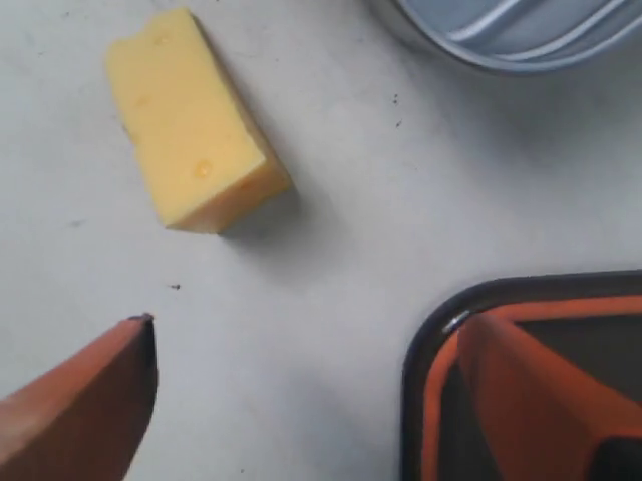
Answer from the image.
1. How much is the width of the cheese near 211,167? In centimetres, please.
3.2 centimetres.
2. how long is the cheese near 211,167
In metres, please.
0.066 metres.
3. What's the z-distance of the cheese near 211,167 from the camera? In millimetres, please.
131 millimetres.
